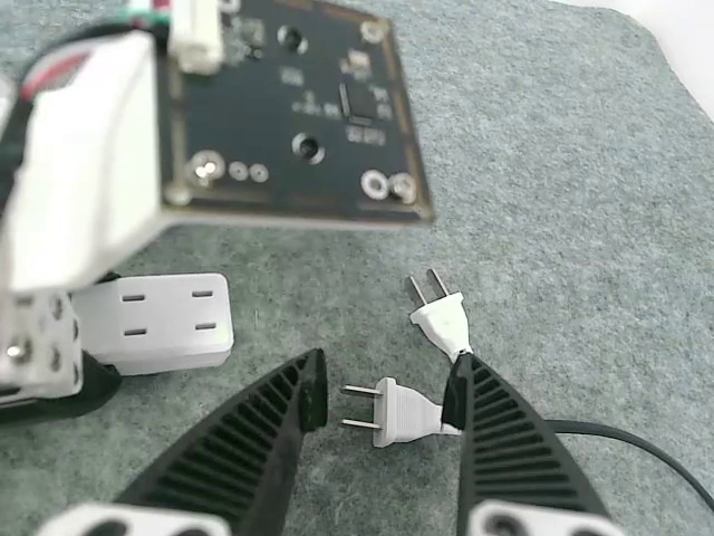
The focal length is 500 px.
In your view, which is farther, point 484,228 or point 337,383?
point 484,228

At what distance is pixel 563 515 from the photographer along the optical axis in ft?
0.252

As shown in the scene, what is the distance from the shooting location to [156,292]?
176 mm

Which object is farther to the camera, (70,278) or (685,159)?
(685,159)

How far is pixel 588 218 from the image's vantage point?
309 mm

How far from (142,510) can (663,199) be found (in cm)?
37.2

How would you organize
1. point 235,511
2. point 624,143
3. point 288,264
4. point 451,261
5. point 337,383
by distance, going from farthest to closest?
point 624,143, point 451,261, point 288,264, point 337,383, point 235,511

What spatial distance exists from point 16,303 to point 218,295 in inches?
3.69

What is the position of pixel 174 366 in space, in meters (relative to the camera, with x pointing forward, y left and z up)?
(0.177, 0.068, -0.034)

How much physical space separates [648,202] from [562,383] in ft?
0.573

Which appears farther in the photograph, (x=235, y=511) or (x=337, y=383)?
(x=337, y=383)

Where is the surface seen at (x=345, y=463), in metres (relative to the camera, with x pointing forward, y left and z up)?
(0.183, 0.008, -0.071)

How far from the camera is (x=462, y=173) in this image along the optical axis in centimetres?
29.5

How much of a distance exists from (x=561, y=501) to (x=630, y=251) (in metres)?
0.258

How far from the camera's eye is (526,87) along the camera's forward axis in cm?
37.2

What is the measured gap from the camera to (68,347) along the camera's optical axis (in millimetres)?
107

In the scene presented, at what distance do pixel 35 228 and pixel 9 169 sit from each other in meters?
0.012

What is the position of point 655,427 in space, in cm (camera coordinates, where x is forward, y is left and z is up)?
(23.7, -13.5, -7.4)

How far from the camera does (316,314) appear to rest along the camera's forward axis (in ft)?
0.697

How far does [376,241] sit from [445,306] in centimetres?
4.8

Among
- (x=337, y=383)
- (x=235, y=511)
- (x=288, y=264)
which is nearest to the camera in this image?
(x=235, y=511)

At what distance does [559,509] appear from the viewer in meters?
0.081

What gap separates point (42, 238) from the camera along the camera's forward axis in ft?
0.263
